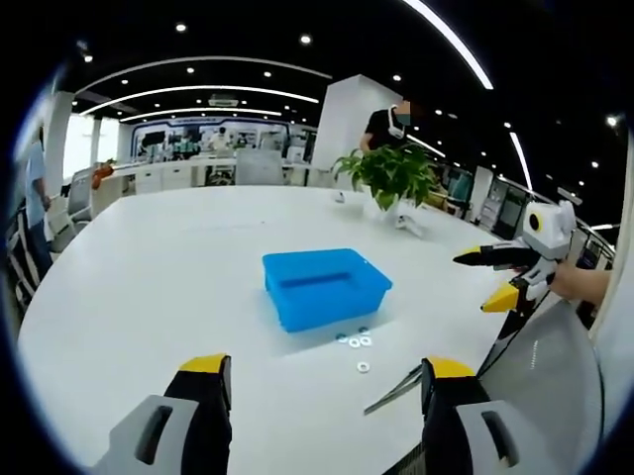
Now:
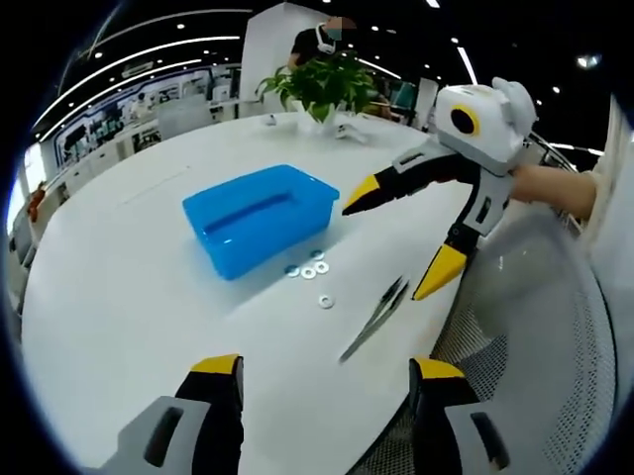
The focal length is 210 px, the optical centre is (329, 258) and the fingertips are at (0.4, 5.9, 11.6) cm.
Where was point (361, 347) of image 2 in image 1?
[384, 406]
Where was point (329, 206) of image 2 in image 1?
[381, 294]
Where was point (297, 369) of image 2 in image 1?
[327, 412]
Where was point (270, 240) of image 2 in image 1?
[331, 311]
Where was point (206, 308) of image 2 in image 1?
[263, 348]
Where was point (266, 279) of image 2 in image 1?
[320, 339]
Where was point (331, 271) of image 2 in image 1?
[372, 346]
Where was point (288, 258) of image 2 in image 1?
[341, 328]
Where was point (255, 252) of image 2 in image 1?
[316, 317]
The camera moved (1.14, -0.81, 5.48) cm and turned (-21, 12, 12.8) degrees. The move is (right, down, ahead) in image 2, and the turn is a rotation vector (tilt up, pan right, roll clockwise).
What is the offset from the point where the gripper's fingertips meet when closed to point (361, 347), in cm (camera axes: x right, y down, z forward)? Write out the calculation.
In image 1: (384, 406)
Lens distortion: too large to triangulate
Estimated depth: about 17.3 cm
Right of the camera: about 2.9 cm
Down from the camera: about 7.9 cm
Offset = (right, down, depth) - fingertips = (2.9, 7.9, 17.3) - (0.4, 5.9, 11.6) = (2.5, 2.0, 5.7) cm
Between the fingers? no
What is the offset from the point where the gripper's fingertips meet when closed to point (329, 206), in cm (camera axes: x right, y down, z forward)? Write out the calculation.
In image 1: (381, 294)
Lens distortion: small
Corrected for the turn = (381, 294) rotated by (21, -12, -12.8) degrees = (334, 209)
Shift in x = 334 - 329 = 5 px, too small to triangulate
Estimated depth: about 25.4 cm
Right of the camera: about 0.0 cm
Down from the camera: about -6.5 cm
Offset = (right, down, depth) - fingertips = (0.0, -6.5, 25.4) - (0.4, 5.9, 11.6) = (-0.4, -12.4, 13.8) cm
Between the fingers? no
